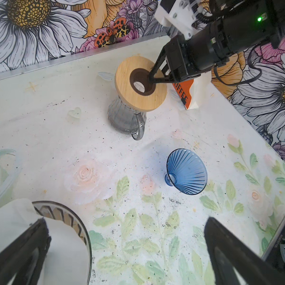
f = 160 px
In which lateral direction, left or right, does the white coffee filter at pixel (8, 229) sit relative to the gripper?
left
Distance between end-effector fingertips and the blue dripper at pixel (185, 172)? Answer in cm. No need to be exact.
32 cm
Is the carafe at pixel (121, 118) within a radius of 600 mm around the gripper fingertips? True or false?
true
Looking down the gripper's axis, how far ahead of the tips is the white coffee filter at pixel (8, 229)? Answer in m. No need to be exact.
0.05 m
